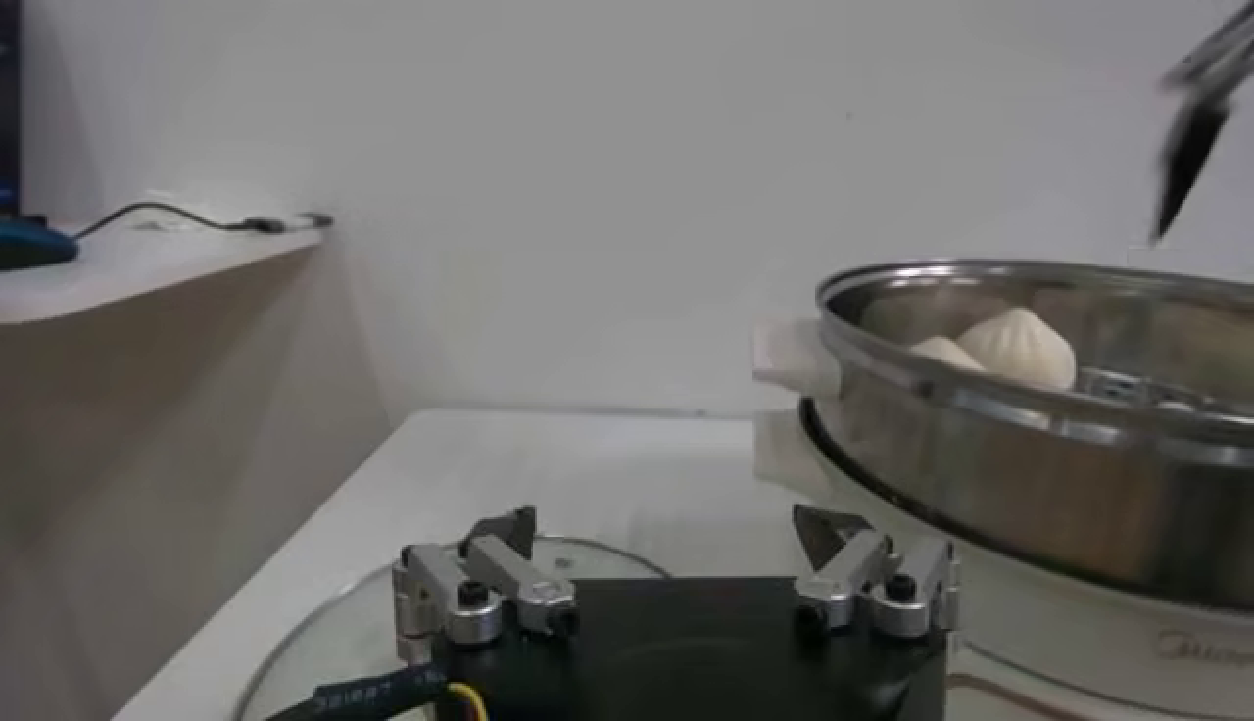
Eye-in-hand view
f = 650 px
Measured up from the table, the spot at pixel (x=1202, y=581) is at 16 cm.
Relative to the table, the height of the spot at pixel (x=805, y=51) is 38 cm.
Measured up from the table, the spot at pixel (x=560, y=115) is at 32 cm.
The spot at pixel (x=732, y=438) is 0 cm above the table.
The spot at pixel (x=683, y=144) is 29 cm above the table.
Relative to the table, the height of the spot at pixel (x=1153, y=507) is 18 cm.
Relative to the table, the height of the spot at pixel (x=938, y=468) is 17 cm.
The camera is 31 cm above the table.
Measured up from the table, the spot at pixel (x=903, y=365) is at 21 cm.
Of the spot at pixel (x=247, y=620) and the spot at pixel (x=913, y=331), the spot at pixel (x=913, y=331) is higher.
